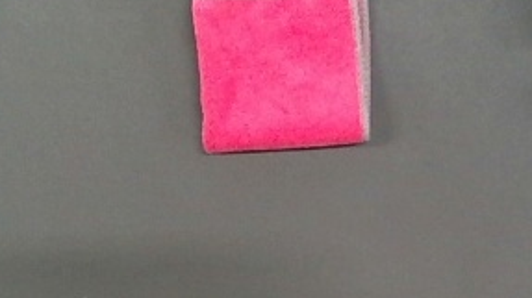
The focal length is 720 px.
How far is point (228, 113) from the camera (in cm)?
51.6
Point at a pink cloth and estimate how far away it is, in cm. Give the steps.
Pixel: (282, 50)
Endpoints: (199, 66), (368, 58)
Apparent size = √((368 − 199)² + (66 − 58)²) = 169 px
Physical size ≈ 12.0 cm
Depth = focal length × physical size / apparent size = 720 × 12.0 / 169 = 51.1 cm
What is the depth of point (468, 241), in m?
0.553
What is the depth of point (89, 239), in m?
0.560
